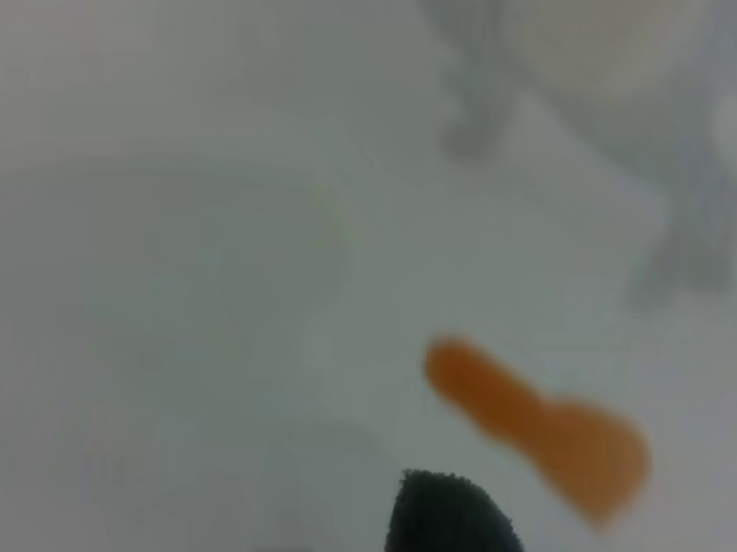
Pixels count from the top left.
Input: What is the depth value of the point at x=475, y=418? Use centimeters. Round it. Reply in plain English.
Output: Relative to the camera, the point at x=475, y=418 sits at a depth of 28 centimeters.
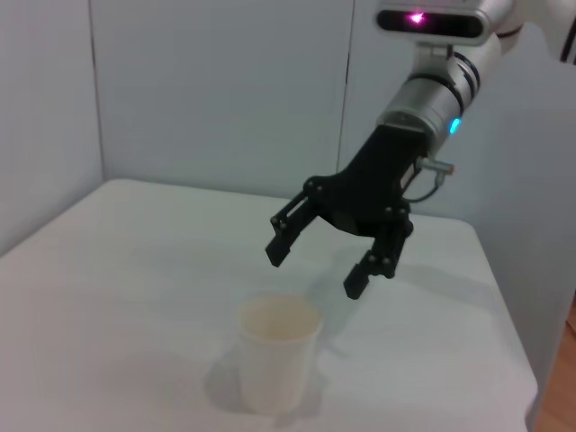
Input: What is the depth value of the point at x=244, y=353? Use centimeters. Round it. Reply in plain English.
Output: Relative to the camera, the point at x=244, y=353 sits at a depth of 43 centimeters.
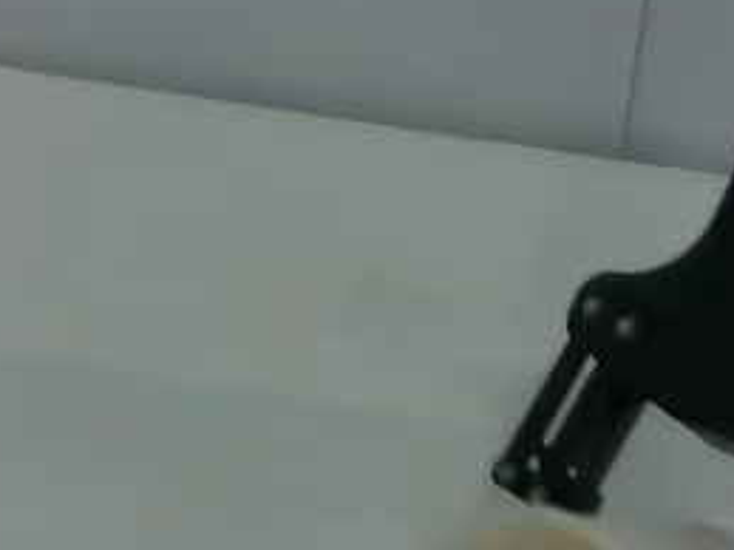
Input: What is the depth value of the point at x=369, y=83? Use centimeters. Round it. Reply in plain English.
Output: Relative to the camera, the point at x=369, y=83 sits at a depth of 87 centimeters.
